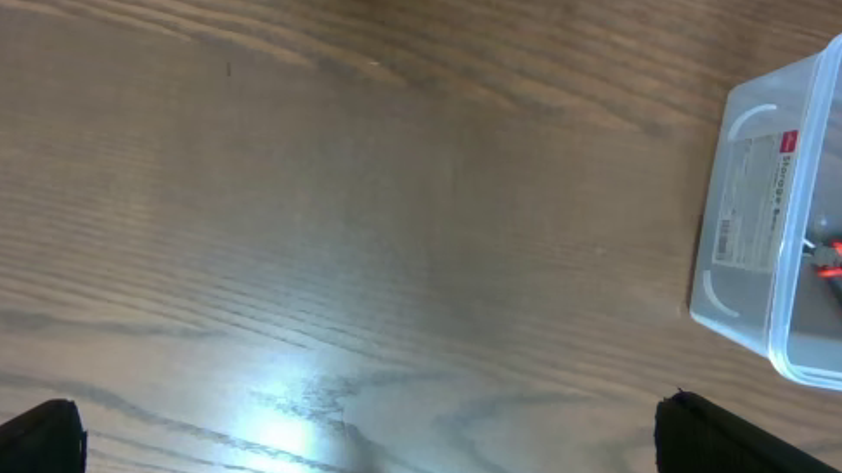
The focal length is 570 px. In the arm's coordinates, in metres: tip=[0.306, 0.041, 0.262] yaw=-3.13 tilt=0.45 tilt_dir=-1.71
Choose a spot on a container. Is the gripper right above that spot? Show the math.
Container: pixel (822, 115)
Where the gripper would land: (356, 273)
Gap right in the picture ≈ 0.239 m
Gap up in the picture ≈ 0.091 m
Picture right, in the arm's axes = (cos(yaw), sin(yaw)) = (cos(-3.13), sin(-3.13)) = (-1.000, -0.012)
Picture up, in the arm's axes = (-sin(yaw), cos(yaw)) = (0.012, -1.000)
Move = gap right × picture right + gap up × picture up = 0.239 × (-1.000, -0.012) + 0.091 × (0.012, -1.000) = (-0.238, -0.094) m
New position = tip + move = (0.306, 0.041) + (-0.238, -0.094) = (0.068, -0.053) m
Distance to move = √((-0.238)² + (-0.094)²) = 0.256 m
Lined up (within 0.02 m)? 0.256 ≥ 0.02, so no
